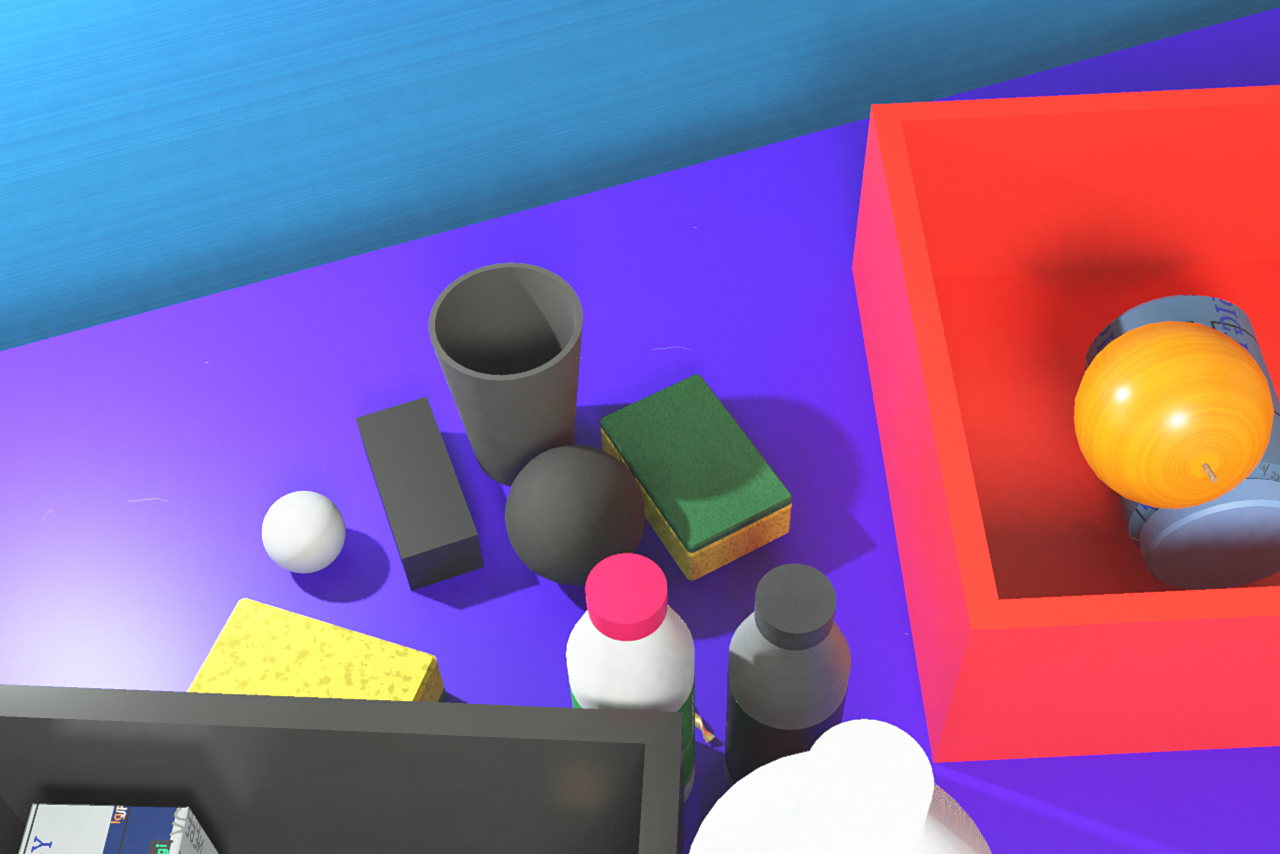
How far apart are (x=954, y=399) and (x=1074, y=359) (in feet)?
0.620

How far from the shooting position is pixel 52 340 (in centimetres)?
86.5

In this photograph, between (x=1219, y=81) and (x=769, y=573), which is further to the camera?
(x=1219, y=81)

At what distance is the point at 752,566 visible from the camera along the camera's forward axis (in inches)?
30.15

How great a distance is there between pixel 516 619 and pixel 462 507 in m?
0.060

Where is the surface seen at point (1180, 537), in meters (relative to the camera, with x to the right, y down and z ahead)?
(0.242, 0.050, 0.703)

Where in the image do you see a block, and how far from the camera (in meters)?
(420, 493), 0.761 meters

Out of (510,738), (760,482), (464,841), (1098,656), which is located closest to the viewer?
(510,738)

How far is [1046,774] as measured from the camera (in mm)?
697

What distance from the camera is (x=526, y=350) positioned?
791 mm

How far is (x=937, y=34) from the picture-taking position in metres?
1.115

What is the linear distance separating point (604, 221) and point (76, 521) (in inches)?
13.12

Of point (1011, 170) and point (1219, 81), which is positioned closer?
point (1011, 170)

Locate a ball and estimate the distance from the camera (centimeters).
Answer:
(573, 512), 71.3 centimeters

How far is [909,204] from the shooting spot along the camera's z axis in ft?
2.439

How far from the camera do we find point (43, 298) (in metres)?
1.023

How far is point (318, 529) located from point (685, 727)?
21.5 centimetres

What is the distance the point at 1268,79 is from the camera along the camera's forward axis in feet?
3.167

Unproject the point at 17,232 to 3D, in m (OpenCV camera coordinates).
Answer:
(-0.387, -0.121, 0.975)
